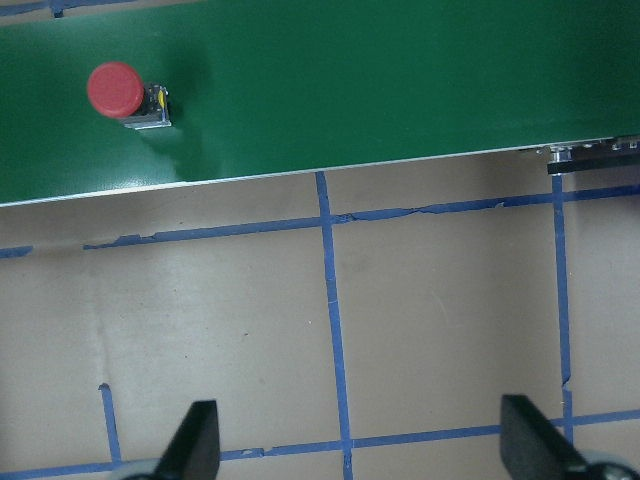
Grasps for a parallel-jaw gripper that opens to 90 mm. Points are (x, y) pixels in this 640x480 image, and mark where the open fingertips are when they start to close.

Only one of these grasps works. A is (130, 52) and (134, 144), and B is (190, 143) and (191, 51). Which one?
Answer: A

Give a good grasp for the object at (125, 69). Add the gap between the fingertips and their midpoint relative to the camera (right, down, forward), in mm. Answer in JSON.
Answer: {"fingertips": [[83, 92], [179, 106]], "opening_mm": 75, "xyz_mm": [-147, -108, 358]}

